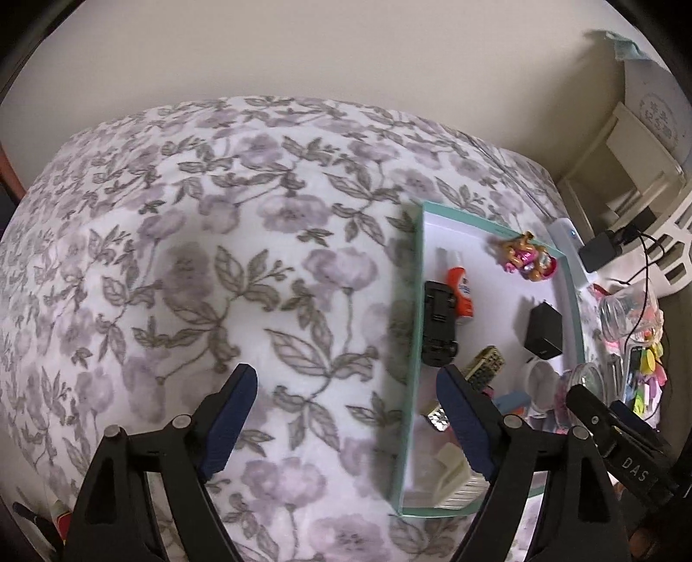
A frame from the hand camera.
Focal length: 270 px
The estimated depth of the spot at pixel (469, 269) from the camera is 27 cm.
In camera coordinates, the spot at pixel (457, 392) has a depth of 9 cm.
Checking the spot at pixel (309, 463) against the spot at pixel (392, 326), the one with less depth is the spot at pixel (309, 463).
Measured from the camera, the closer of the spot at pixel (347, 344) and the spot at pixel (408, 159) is the spot at pixel (347, 344).
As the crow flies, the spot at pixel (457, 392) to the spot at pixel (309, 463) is 15 cm.
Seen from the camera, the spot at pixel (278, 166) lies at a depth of 30 cm.
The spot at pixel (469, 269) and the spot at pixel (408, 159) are 18 cm apart.
